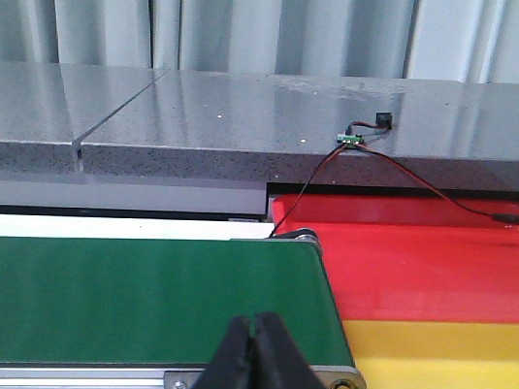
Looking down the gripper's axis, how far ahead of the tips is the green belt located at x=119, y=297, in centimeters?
Roughly 18.9 centimeters.
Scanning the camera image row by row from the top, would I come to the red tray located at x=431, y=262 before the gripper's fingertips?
Yes.
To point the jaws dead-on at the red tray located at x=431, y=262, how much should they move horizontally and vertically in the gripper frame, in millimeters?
Right 186 millimeters, then down 152 millimeters.
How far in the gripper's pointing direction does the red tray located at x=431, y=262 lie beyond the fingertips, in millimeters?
Roughly 372 millimeters.
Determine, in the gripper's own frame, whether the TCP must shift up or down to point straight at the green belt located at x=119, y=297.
Down.
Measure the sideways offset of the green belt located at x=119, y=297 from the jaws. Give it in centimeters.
Left 9.5 centimeters.
